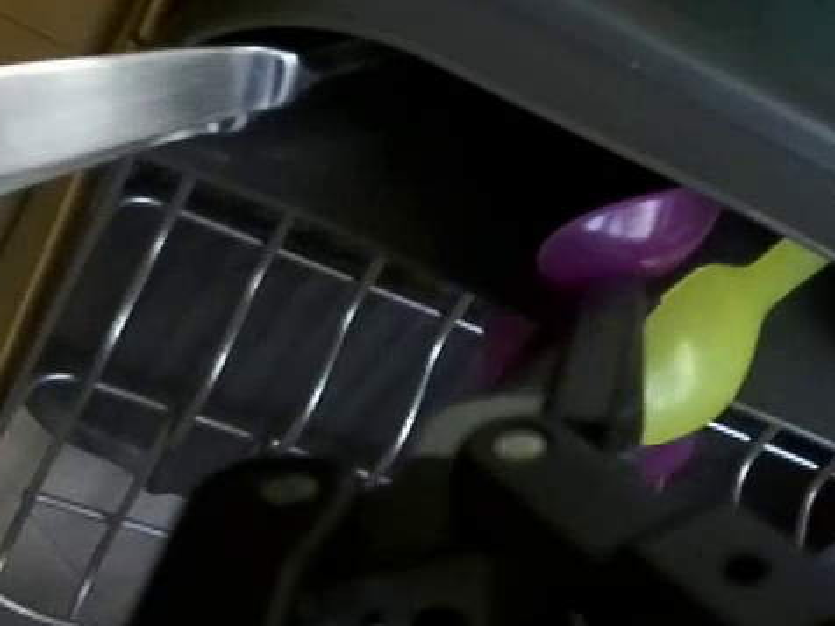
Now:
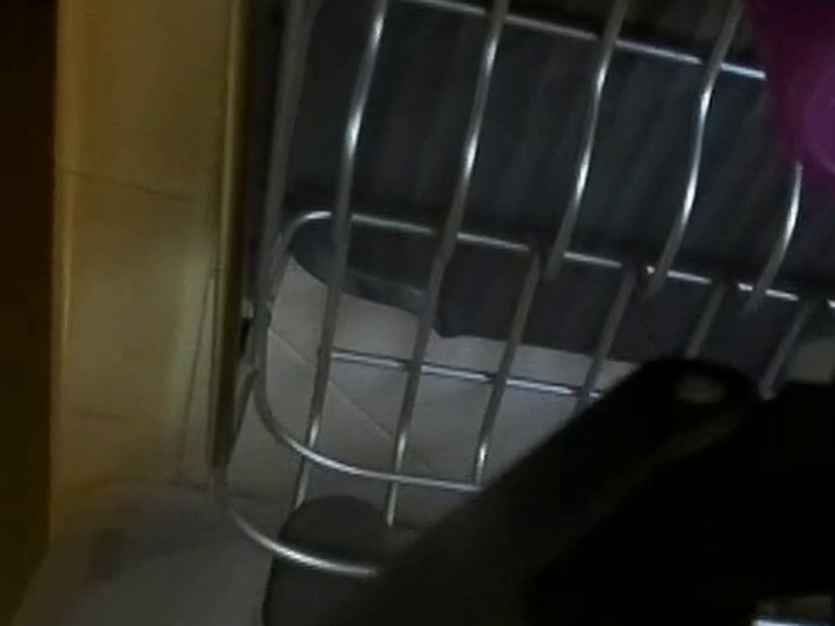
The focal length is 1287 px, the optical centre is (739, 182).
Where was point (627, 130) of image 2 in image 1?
[365, 348]
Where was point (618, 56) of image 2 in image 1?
[369, 298]
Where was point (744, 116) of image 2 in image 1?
[468, 358]
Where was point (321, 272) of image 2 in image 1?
[48, 421]
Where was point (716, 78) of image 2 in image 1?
[450, 330]
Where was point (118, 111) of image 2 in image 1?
out of view
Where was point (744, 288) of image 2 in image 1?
hidden
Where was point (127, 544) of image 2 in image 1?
out of view
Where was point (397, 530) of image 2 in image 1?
out of view
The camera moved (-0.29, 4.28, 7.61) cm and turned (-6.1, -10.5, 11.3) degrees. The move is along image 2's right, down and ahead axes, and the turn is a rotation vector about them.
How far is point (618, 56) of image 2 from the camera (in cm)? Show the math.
Same point in image 1: (369, 298)
Lens distortion: small
With the camera's turn undone = (369, 298) rotated by (6.1, 10.5, -11.3) degrees = (630, 204)
Parallax in y = 204 - 56 = 148 px
Pixels from centre = 204 - 182 = 22 px
Depth = (focal length * move down - pixels from centre * move ahead) / parallax = (1287 * 4.28 - 22 * 7.61) / 148 = (5508.36 - 167.42) / 148 = 5340.94 / 148 = 36.1 cm
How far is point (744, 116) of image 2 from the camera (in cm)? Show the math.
Same point in image 1: (468, 358)
Lens distortion: small
With the camera's turn undone = (468, 358) rotated by (6.1, 10.5, -11.3) degrees = (733, 244)
Parallax in y = 244 - 116 = 128 px
Pixels from centre = 244 - 182 = 62 px
Depth = (focal length * move down - pixels from centre * move ahead) / parallax = (1287 * 4.28 - 62 * 7.61) / 128 = (5508.36 - 471.82) / 128 = 5036.54 / 128 = 39.3 cm
